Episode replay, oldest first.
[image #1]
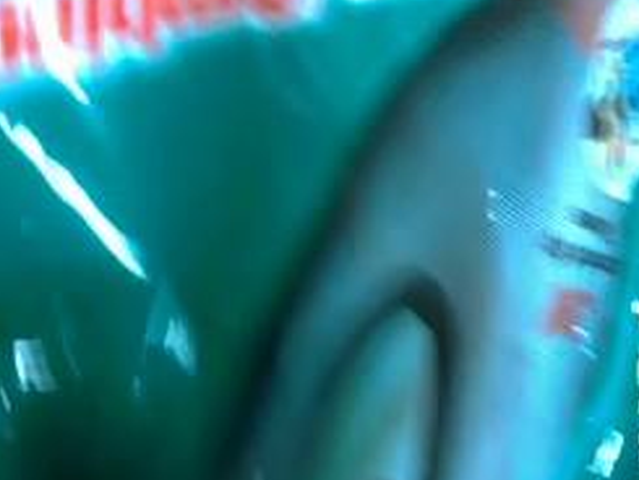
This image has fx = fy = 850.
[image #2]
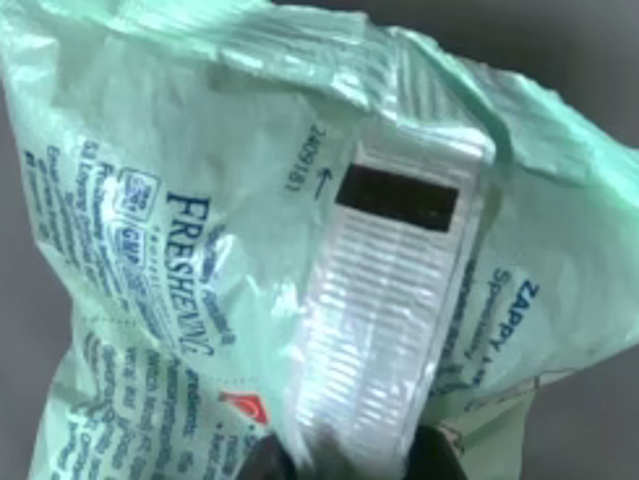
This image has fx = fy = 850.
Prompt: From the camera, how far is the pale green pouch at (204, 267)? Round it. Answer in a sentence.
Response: It's about 4in away.

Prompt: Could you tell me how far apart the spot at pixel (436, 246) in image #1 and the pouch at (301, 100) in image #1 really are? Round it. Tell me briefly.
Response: roughly 1in

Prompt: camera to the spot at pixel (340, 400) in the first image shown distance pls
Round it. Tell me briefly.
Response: Roughly 4in.

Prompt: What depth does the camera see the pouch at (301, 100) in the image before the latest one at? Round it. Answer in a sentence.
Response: That's 4in.

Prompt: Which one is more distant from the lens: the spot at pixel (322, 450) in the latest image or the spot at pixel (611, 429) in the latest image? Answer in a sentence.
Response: The spot at pixel (611, 429) in the latest image is further away.

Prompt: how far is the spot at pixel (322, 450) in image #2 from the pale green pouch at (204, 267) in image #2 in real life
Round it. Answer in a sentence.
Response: The distance is about 1in.

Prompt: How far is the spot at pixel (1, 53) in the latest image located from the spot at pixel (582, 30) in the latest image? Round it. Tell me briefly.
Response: Roughly 3in.

